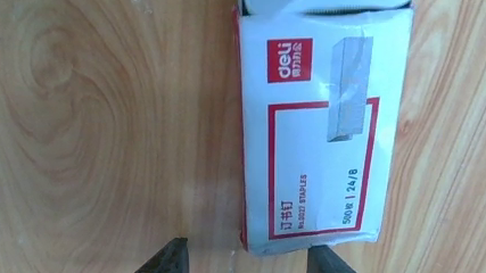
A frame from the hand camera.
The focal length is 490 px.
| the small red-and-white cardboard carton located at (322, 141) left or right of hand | Right. |
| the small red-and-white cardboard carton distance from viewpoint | 122 mm. |
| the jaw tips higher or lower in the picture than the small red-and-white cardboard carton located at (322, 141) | Lower. |
